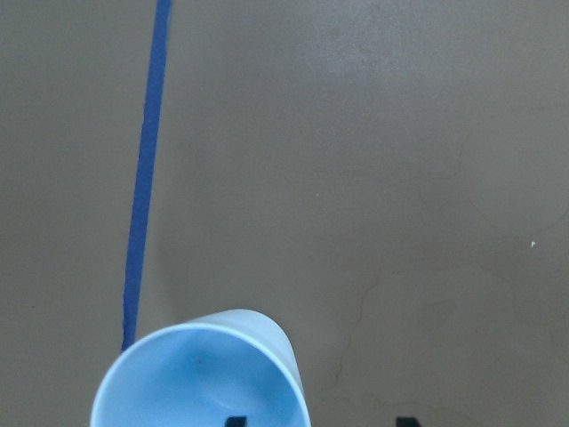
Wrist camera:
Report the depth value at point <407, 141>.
It's roughly 227 mm from the lens.

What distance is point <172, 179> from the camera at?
Maybe 235 mm.

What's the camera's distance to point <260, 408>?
The camera is 220 mm from point <260, 408>.

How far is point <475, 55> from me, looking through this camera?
It's about 227 mm away.

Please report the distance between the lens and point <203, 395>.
The camera is 218 mm from point <203, 395>.

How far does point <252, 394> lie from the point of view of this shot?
Looks like 221 mm.

